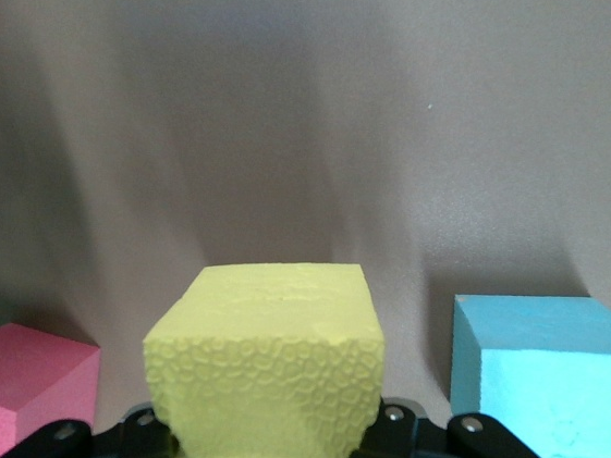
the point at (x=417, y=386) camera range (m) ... 0.211
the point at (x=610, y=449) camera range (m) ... 0.143
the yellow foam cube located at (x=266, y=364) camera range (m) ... 0.105
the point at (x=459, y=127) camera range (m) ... 0.185
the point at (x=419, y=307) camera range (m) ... 0.203
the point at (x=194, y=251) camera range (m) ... 0.218
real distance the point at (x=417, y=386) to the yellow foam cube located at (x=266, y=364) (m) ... 0.132
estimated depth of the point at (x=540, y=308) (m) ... 0.178
